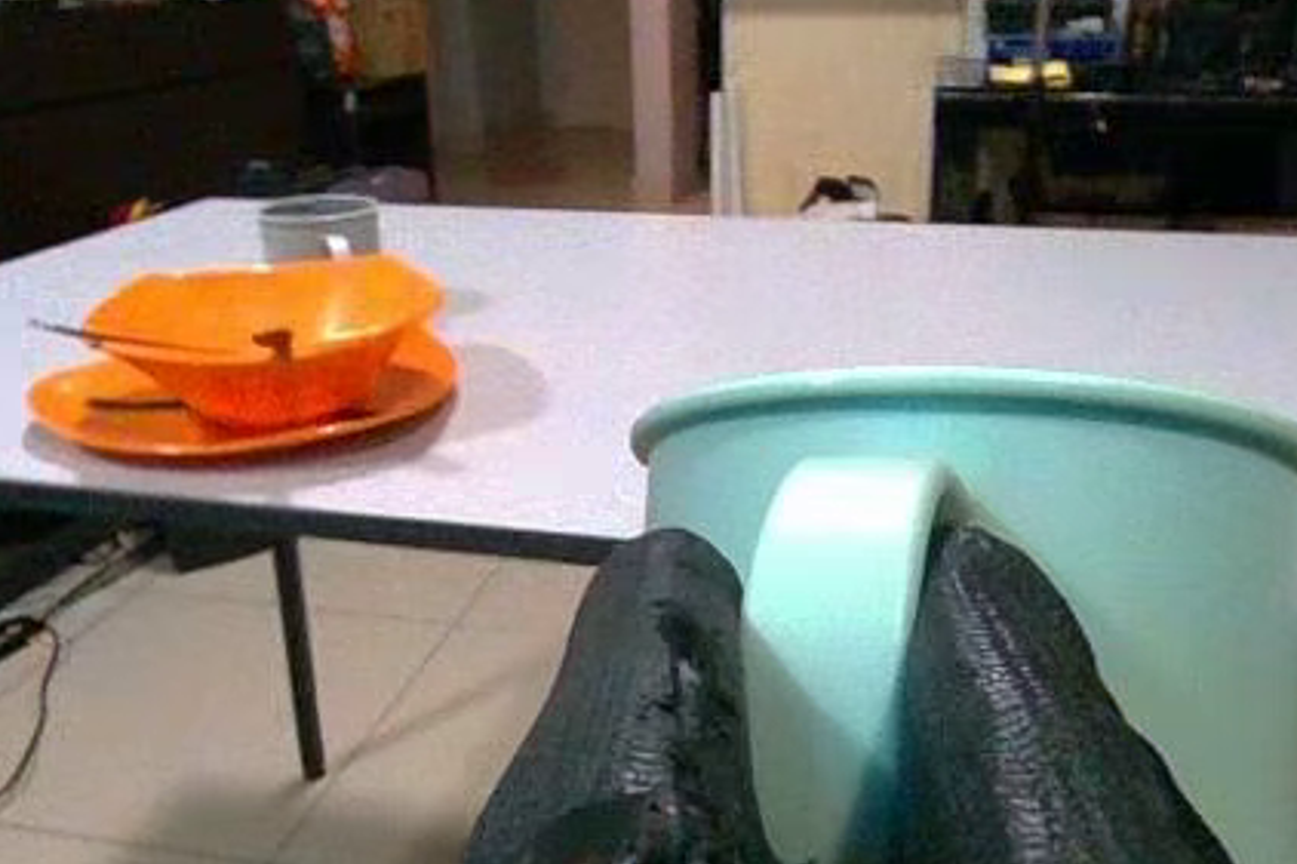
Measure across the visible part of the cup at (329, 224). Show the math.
Actual span ≈ 7.2 cm
Opposite edges: (263, 232), (379, 219)
Span in pixels = sqrt((379 - 263)^2 + (232 - 219)^2) = 117 px
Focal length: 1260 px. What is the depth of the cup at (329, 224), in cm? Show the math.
Distance = focal length * actual span / span in pixels = 1260 * 7.2 / 117 = 77.5 cm
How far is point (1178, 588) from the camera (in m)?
0.109
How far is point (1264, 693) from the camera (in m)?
0.115
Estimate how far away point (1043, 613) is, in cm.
7.7
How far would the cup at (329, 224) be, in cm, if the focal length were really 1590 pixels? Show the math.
Distance = focal length * actual span / span in pixels = 1590 * 7.2 / 117 = 97.8 cm
